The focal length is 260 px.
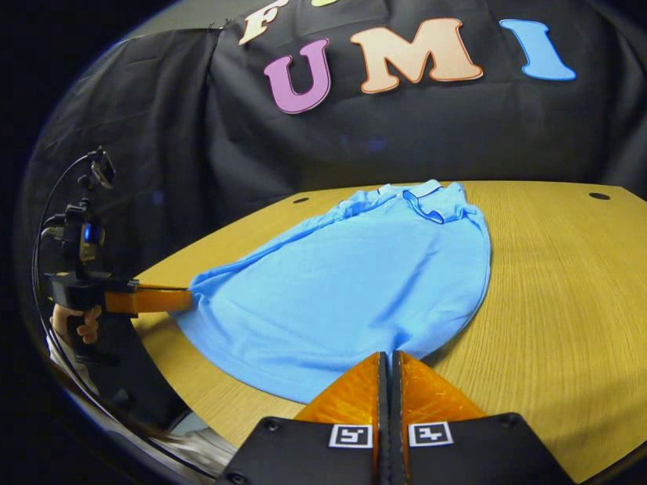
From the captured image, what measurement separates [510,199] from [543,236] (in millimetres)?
197

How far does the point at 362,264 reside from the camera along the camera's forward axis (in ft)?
1.08

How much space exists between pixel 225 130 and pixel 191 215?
443 millimetres

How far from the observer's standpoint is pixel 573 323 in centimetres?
12.1

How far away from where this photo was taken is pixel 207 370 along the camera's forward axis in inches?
8.18

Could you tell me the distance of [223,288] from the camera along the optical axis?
0.37 meters

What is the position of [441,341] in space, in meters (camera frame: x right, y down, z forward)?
(0.088, 0.089, 0.166)

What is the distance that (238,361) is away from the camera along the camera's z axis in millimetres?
213

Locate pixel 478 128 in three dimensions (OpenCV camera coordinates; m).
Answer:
(0.404, -0.373, 0.531)

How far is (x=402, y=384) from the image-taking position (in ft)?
0.32

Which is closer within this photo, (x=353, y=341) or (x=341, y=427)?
(x=341, y=427)

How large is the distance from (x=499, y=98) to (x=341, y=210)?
0.57 m

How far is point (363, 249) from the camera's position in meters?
0.37

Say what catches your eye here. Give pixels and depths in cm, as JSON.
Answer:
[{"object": "table", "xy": [591, 289], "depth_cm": 13.7}]

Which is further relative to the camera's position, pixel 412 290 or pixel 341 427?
pixel 412 290

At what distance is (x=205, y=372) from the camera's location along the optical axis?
0.20 metres

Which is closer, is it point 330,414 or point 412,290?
point 330,414

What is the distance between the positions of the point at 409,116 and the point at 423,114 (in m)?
0.04
